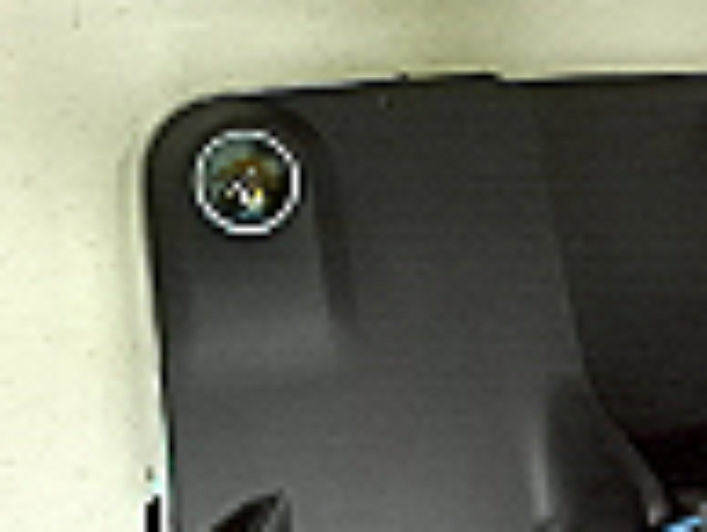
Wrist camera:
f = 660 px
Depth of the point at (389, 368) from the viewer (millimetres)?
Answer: 352
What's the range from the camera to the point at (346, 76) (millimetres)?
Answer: 662
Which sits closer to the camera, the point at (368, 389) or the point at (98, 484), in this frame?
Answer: point at (368, 389)
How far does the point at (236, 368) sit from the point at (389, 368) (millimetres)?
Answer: 79
